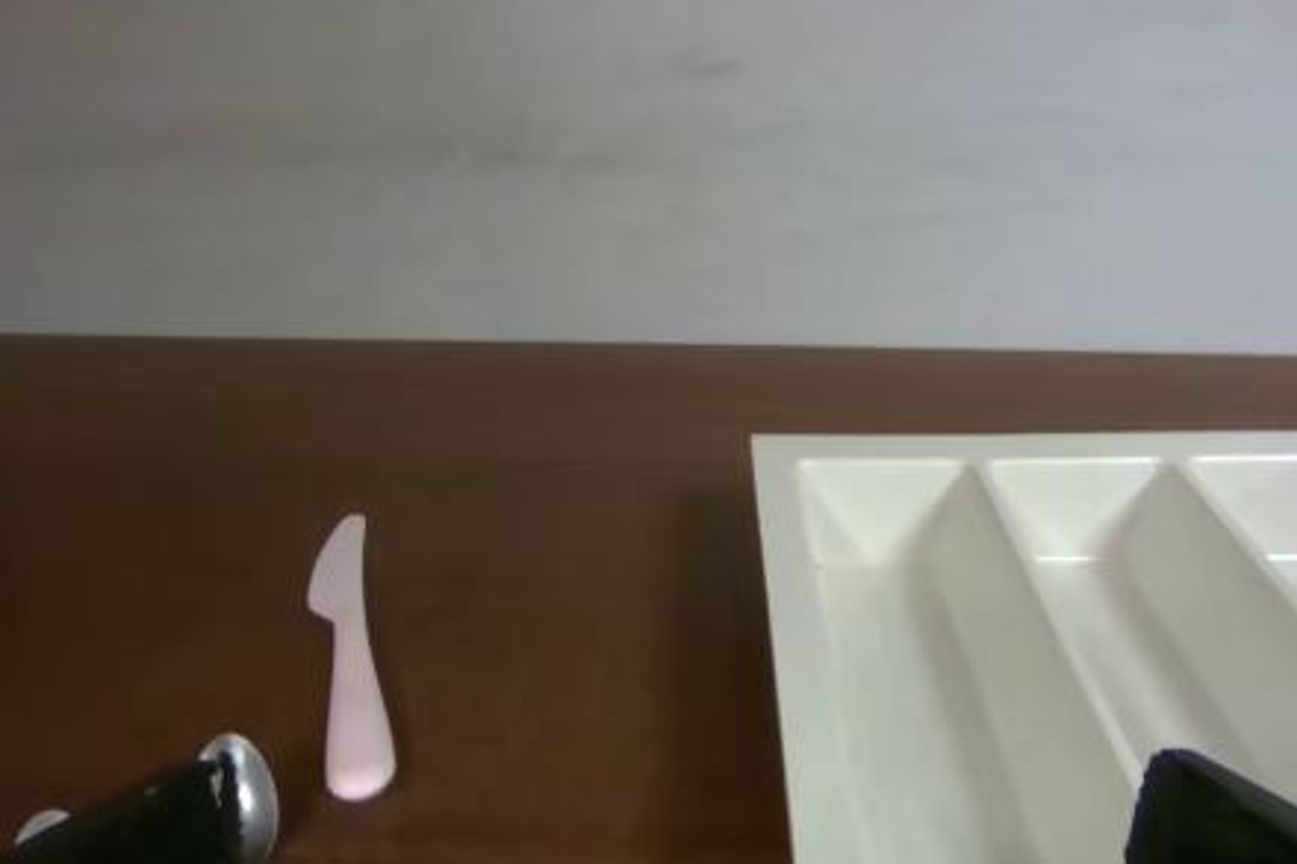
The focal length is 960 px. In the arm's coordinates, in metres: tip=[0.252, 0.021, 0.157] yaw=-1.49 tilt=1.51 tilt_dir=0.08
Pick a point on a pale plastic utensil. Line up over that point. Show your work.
Pale plastic utensil: at (364, 762)
Going straight down, the gripper lands: below the image
Offset right in the image ~ -0.106 m
Offset up in the image ~ 0.154 m
Image right, in the arm's axes = (cos(yaw), sin(yaw)) = (cos(-1.49), sin(-1.49)) = (0.081, -0.997)
Image up, in the arm's axes = (-sin(yaw), cos(yaw)) = (0.997, 0.081)
Move = offset right * image right + offset up * image up = -0.106 * (0.081, -0.997) + 0.154 * (0.997, 0.081) = (0.145, 0.118) m
New position = tip + move = (0.252, 0.021) + (0.145, 0.118) = (0.397, 0.139) m
Distance to move = sqrt(0.145**2 + 0.118**2) = 0.187 m
Lined up already (within 0.02 m)? 0.187 >= 0.02, so no
